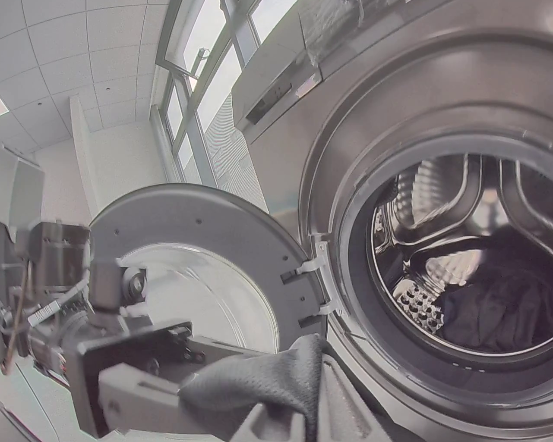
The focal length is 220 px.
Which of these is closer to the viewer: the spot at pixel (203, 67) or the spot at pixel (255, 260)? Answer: The spot at pixel (255, 260)
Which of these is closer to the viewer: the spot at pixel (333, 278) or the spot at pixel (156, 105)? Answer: The spot at pixel (333, 278)
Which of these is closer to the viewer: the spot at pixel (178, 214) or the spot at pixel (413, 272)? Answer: The spot at pixel (178, 214)
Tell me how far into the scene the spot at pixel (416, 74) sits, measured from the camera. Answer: 14.2 centimetres
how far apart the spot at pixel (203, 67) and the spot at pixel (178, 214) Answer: 227.6 centimetres
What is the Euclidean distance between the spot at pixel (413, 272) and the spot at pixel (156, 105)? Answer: 415.2 centimetres
